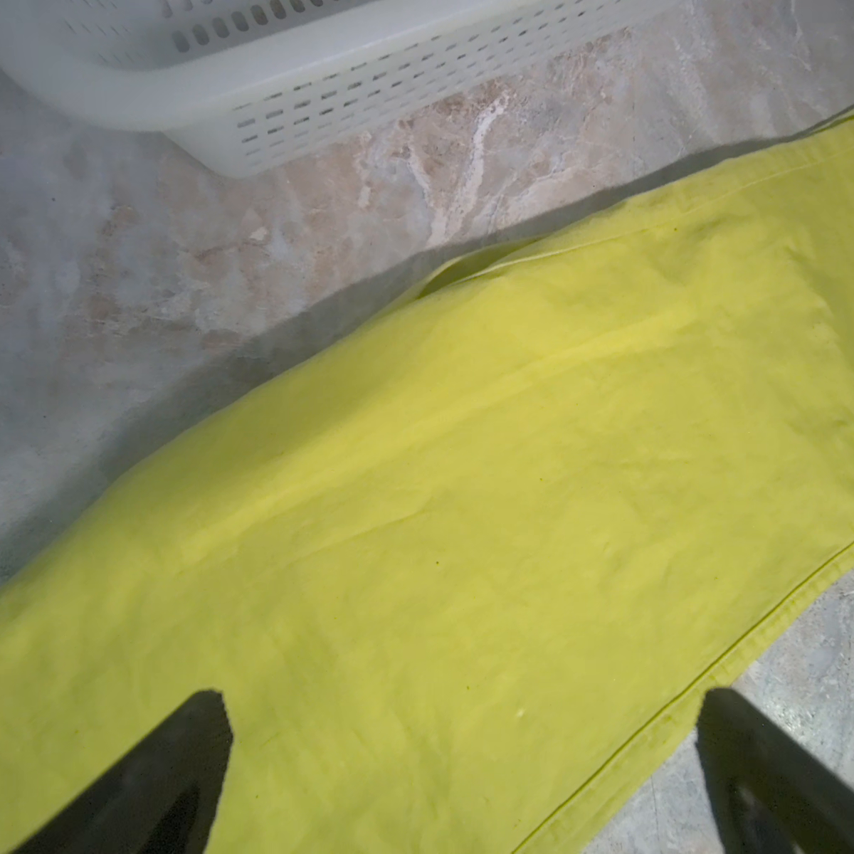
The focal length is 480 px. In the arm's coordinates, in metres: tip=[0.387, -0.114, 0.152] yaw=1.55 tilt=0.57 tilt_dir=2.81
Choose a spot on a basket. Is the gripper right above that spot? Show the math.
Basket: at (267, 81)
Spot straight below the gripper: (409, 565)
Offset right in the image ≈ -0.049 m
Offset up in the image ≈ 0.145 m
Image right, in the arm's axes = (cos(yaw), sin(yaw)) = (cos(1.55), sin(1.55)) = (0.021, 1.000)
Image up, in the arm's axes = (-sin(yaw), cos(yaw)) = (-1.000, 0.021)
Move = offset right × image right + offset up × image up = -0.049 × (0.021, 1.000) + 0.145 × (-1.000, 0.021) = (-0.146, -0.046) m
Goal = tip + move = (0.387, -0.114) + (-0.146, -0.046) = (0.241, -0.160) m
Distance to move = √((-0.146)² + (-0.046)²) = 0.153 m
Lined up (within 0.02 m)? 0.153 ≥ 0.02, so no
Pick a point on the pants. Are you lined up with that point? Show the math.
Pants: at (527, 482)
Spot straight below the gripper: (409, 565)
Offset right in the image ≈ 0.060 m
Offset up in the image ≈ 0.037 m
Image right, in the arm's axes = (cos(yaw), sin(yaw)) = (cos(1.55), sin(1.55)) = (0.021, 1.000)
Image up, in the arm's axes = (-sin(yaw), cos(yaw)) = (-1.000, 0.021)
Move = offset right × image right + offset up × image up = 0.060 × (0.021, 1.000) + 0.037 × (-1.000, 0.021) = (-0.036, 0.061) m
Goal = tip + move = (0.387, -0.114) + (-0.036, 0.061) = (0.351, -0.053) m
Distance to move = √((-0.036)² + 0.061²) = 0.071 m
Lined up (within 0.02 m)? 0.071 ≥ 0.02, so no
